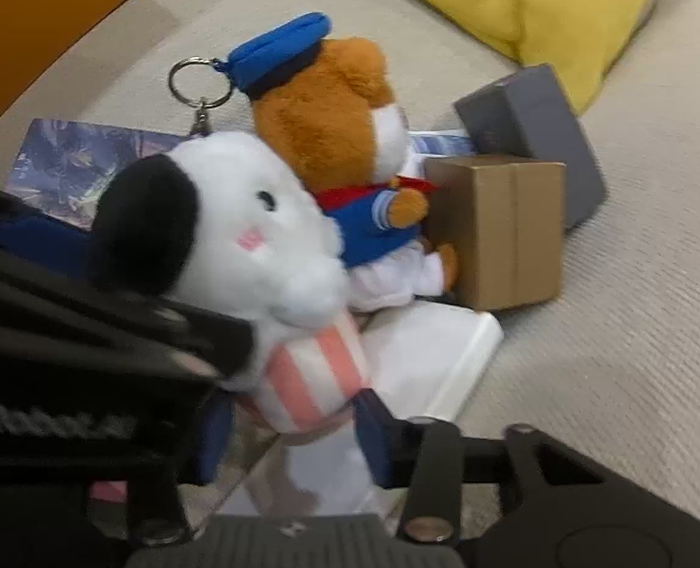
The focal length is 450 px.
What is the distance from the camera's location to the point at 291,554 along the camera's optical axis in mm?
52

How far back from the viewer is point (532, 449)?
83 mm

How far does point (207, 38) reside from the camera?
23.9 centimetres

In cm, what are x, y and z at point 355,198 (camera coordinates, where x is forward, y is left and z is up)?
(16.7, -0.2, 3.1)

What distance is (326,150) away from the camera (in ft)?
0.522

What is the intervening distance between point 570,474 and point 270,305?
0.090 metres

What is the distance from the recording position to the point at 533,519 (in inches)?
2.35

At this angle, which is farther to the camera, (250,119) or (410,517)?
(250,119)

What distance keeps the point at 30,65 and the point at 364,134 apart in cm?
20.0

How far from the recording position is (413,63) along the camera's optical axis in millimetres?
272

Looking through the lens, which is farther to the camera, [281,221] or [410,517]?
[281,221]

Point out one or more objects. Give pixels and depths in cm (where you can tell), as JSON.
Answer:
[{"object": "beige sofa cushion", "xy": [672, 306]}, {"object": "brown box", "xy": [506, 232]}, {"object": "dark grey box", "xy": [530, 122]}, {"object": "picture card", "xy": [83, 159], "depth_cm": 17.7}, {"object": "white flat box", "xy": [432, 348]}]

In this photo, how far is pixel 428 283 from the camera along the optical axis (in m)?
0.189

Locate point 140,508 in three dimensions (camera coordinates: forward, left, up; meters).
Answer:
(0.059, 0.031, -0.034)

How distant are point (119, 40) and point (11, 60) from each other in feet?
0.226

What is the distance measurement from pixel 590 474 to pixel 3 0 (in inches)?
11.21

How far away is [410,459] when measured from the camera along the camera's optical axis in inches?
3.64

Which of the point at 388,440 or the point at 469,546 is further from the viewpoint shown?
the point at 388,440
